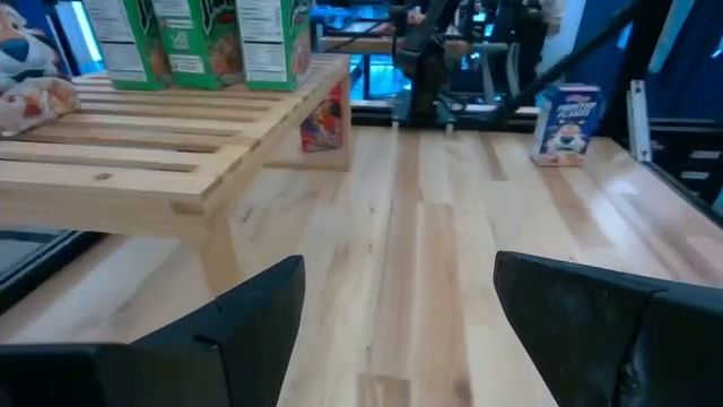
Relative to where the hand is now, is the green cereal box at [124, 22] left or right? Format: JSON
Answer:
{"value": "left"}
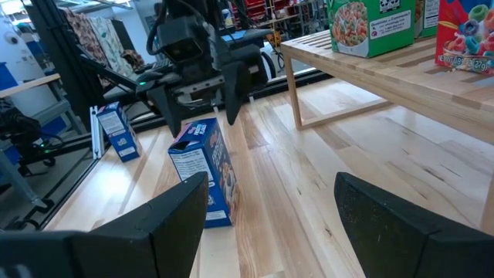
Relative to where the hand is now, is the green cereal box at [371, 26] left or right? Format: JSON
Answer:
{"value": "right"}
